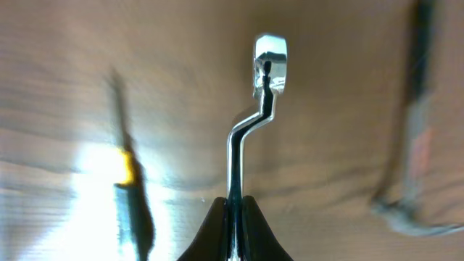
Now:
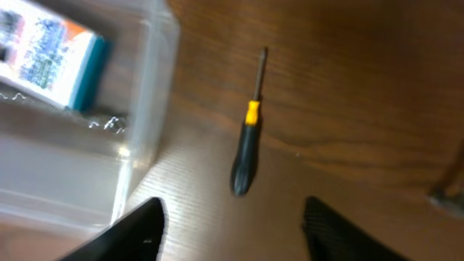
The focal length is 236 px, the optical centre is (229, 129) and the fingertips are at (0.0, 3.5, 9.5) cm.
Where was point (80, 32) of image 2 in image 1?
out of view
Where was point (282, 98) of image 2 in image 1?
[160, 136]
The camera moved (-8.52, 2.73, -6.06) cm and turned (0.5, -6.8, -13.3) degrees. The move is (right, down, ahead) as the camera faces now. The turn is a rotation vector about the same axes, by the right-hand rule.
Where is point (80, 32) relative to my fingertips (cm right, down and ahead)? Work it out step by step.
In image 1: out of view, so can't triangulate
Depth ≈ 21.3 cm
Right of the camera ≈ -13.6 cm
Down from the camera ≈ -8.9 cm
From the fingertips = (right, down, depth) - fingertips = (-13.6, -8.9, 21.3) - (0.0, 3.5, 9.5) = (-13.6, -12.4, 11.8) cm
Between the fingers? no
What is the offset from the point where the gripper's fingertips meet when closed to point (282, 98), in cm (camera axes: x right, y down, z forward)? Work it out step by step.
In image 1: (160, 136)
Lens distortion: small
Corrected for the turn = (160, 136) rotated by (-0.5, 6.8, 13.3) degrees = (189, 125)
Shift in x = 189 - 282 = -93 px
Pixels from centre = 189 - 229 = -40 px
Depth = (focal length × move right - pixels from centre × move ahead) / shift = (236 × (-8.52) - (-40) × (-6.06)) / (-93) = (-2010.72 - 242.4) / (-93) = -2253.12 / (-93) = 24.2 cm
Right of the camera = (x - centre x) × depth / focal length = (282 - 229) × 24.2 / 236 = 5.4 cm
Down from the camera = (y - centre y) × depth / focal length = (98 - 129) × 24.2 / 236 = -3.2 cm
From the fingertips = (right, down, depth) - fingertips = (5.4, -3.2, 24.2) - (0.0, 3.5, 9.5) = (5.4, -6.7, 14.7) cm
Between the fingers? no
